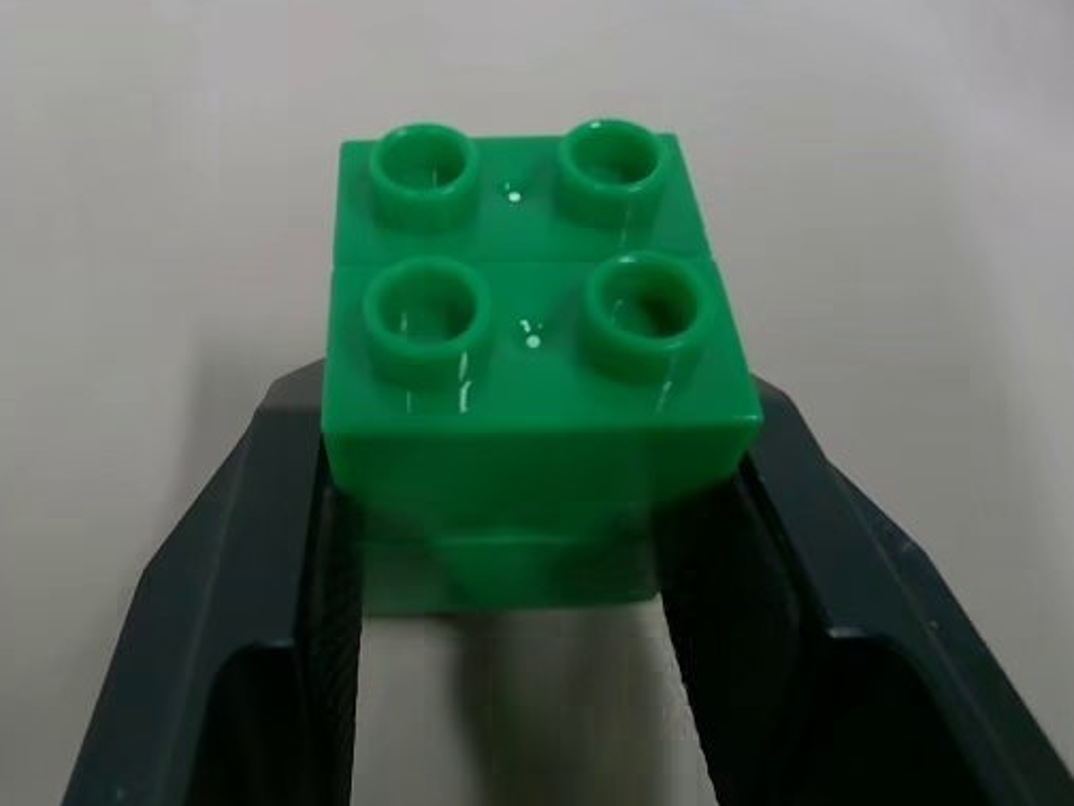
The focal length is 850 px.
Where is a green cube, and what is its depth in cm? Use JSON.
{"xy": [540, 384], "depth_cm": 6.7}
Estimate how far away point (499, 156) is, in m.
0.082
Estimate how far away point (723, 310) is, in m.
0.071
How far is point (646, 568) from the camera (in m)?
0.083
